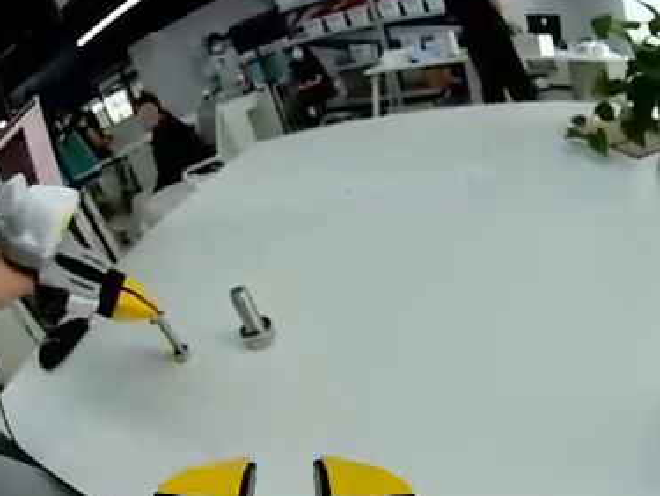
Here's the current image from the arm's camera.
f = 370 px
Estimate the true distance between the surface at (500, 134) and the surface at (444, 240). approx. 47.2 cm
What's the as-the-crow-flies distance from the surface at (219, 306) to the surface at (213, 4)? approx. 609.9 cm
How far back from the lens is the surface at (16, 171)? approx. 65.1 cm
Which has the lower depth value, the surface at (219, 306) or the surface at (132, 58)? the surface at (219, 306)
